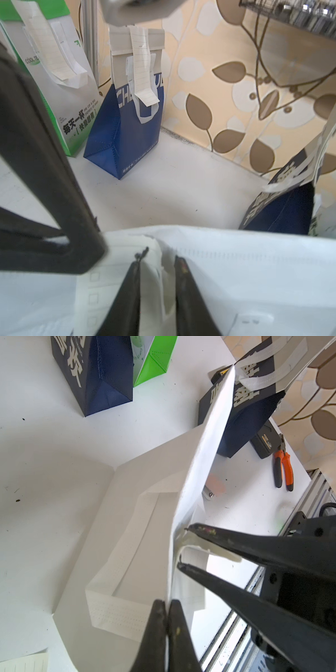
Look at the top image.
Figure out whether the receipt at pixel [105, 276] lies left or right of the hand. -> Left
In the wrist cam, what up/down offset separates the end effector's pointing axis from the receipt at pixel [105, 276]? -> 0.4 cm down
